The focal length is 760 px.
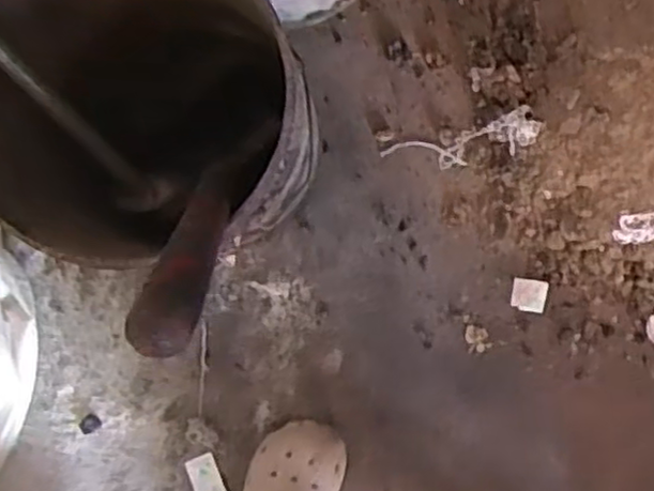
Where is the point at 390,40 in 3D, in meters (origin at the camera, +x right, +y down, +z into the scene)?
(0.084, -0.272, 0.991)

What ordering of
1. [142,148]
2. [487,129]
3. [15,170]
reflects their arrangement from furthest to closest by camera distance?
1. [487,129]
2. [142,148]
3. [15,170]

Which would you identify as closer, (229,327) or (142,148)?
(142,148)

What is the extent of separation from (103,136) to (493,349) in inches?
21.66

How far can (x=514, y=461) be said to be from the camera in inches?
38.90

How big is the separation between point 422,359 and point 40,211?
515 millimetres

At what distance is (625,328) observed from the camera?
0.965m

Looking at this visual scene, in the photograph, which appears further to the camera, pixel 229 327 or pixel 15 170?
pixel 229 327

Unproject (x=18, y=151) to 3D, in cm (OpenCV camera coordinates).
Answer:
(-28.9, -8.9, 72.5)

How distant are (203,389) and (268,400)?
87 mm

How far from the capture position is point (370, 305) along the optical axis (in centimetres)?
100.6

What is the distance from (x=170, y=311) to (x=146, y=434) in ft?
2.325

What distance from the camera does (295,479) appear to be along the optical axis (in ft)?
3.115

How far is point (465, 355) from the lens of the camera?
0.992m

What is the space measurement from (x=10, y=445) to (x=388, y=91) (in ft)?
2.297

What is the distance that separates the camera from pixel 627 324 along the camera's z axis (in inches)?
37.97

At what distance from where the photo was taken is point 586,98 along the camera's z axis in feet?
2.902

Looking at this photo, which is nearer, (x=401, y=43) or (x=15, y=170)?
(x=15, y=170)

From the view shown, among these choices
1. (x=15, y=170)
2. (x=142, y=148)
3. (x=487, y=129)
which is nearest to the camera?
(x=15, y=170)

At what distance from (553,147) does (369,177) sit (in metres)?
0.239

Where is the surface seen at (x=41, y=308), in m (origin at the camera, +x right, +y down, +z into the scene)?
(-0.380, 0.083, 1.037)

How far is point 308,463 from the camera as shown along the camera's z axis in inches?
37.49

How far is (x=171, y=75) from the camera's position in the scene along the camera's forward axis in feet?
2.979
